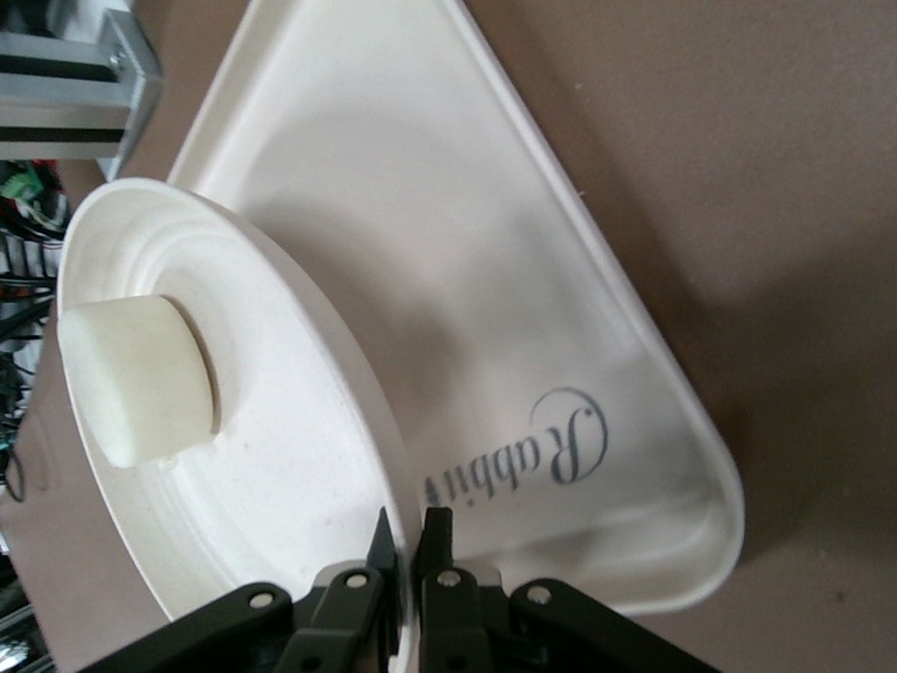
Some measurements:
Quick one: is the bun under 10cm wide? Yes.
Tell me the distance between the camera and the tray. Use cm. 15.6
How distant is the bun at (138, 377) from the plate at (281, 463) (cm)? 6.3
